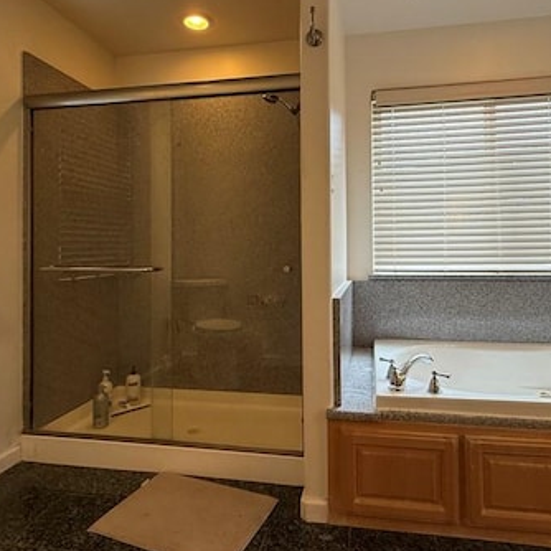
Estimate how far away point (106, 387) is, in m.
2.618
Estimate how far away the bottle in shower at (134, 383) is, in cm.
269.1
